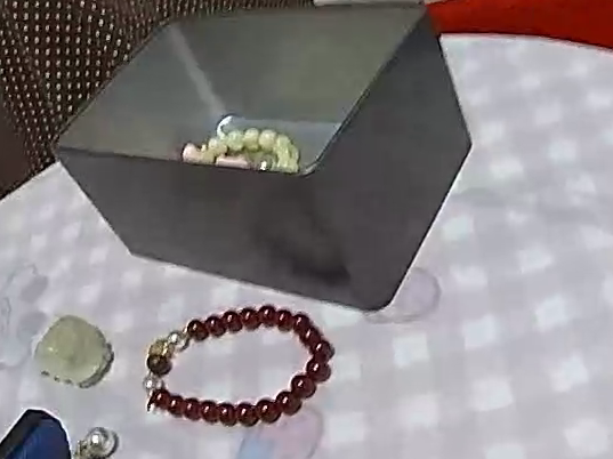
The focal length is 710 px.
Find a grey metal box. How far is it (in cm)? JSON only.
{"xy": [183, 82], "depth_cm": 33.4}
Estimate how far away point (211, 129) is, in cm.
35.6
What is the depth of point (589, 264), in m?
0.229
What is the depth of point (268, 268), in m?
0.260
